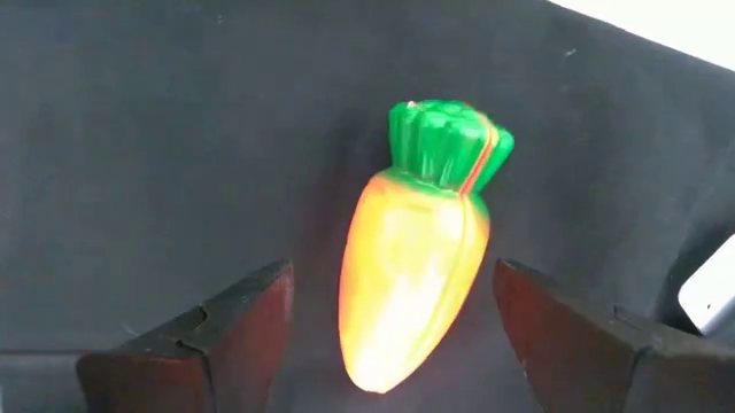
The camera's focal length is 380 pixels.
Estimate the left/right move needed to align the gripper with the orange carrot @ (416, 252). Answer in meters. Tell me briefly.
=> 0.003 metres right.
